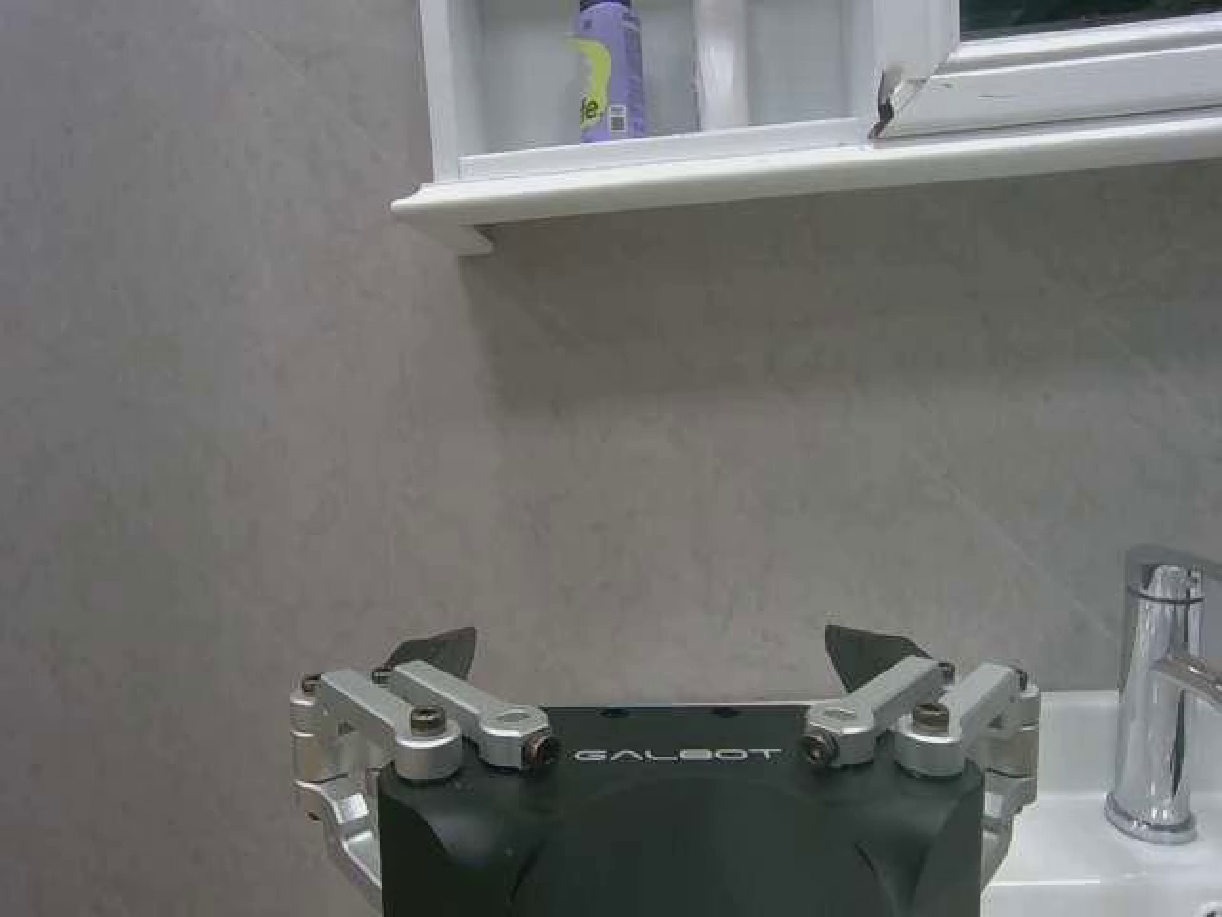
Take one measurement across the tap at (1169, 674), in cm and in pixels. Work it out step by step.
Real span ≈ 19.7 cm
Endpoints: (1156, 843), (1179, 552)
Apparent span = sqrt((1179 - 1156)^2 + (843 - 552)^2) = 292 px
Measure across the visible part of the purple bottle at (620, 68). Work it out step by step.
Real span ≈ 3.6 cm
Endpoints: (589, 71), (642, 67)
Apparent span = sqrt((642 - 589)^2 + (71 - 67)^2) = 53 px
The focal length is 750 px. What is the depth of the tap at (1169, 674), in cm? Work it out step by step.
Depth = focal length * real span / apparent span = 750 * 19.7 / 292 = 50.6 cm
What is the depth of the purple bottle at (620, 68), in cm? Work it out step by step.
Depth = focal length * real span / apparent span = 750 * 3.6 / 53 = 50.9 cm
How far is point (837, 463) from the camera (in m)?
0.573
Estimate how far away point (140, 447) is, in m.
0.631
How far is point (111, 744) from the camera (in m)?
0.660
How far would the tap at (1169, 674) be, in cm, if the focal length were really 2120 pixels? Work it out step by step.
Depth = focal length * real span / apparent span = 2120 * 19.7 / 292 = 143.0 cm
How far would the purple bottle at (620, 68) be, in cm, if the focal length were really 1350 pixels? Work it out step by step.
Depth = focal length * real span / apparent span = 1350 * 3.6 / 53 = 91.7 cm
